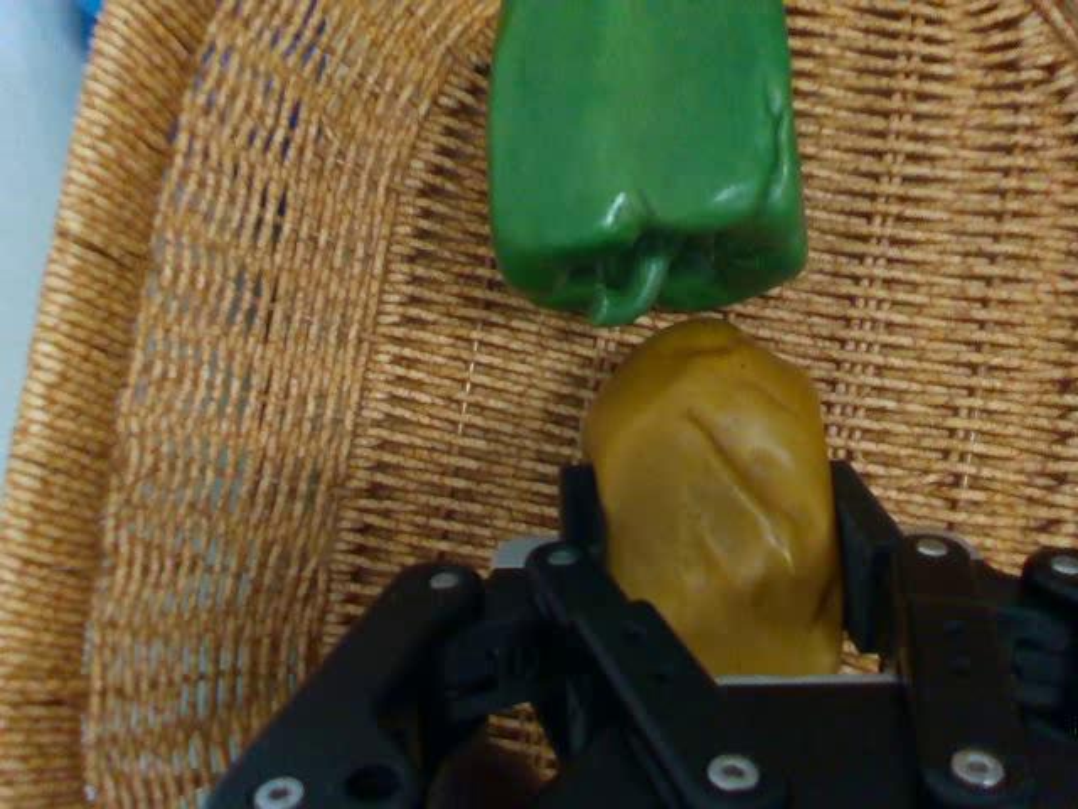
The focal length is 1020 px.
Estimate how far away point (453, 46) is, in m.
0.261
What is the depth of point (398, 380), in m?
0.259
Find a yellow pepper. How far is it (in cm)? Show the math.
Pixel: (723, 489)
Endpoints: (603, 510), (831, 490)
Apparent size = sqrt((831 - 603)^2 + (510 - 490)^2) = 229 px
Physical size: about 3.9 cm
Distance from the camera = focal length * physical size / apparent size = 1020 * 3.9 / 229 = 17.4 cm
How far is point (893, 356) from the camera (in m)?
0.237
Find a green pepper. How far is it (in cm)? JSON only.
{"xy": [645, 145], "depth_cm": 19.1}
